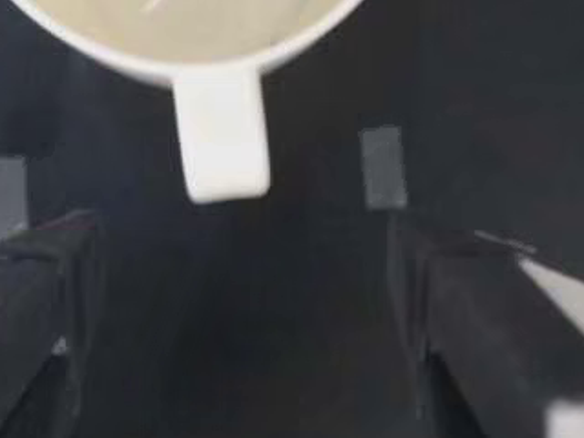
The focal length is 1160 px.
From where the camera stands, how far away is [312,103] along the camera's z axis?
0.27 m

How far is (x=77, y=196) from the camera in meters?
0.27

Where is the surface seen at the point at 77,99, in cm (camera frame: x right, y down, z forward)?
(-5.0, -2.8, 27.0)

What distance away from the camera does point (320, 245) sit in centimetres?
27.3

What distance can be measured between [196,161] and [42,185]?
0.08 meters

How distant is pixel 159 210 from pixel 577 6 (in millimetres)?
109

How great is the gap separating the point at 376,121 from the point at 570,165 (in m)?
0.05

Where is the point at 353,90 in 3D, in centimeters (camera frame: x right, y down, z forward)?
(1.4, -3.0, 27.4)

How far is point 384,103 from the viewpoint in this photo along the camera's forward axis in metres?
0.28

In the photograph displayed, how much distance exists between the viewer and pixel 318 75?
0.27 metres

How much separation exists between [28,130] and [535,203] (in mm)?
120

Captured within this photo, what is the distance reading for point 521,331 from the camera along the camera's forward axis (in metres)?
0.08

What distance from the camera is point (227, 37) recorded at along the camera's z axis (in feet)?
0.88

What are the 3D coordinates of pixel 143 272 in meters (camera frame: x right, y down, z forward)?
(-0.035, 0.013, 0.270)

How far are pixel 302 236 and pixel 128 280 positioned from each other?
0.04 metres

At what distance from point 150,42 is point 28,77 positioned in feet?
0.10

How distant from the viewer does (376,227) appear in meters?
0.27

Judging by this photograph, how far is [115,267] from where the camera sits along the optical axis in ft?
0.88
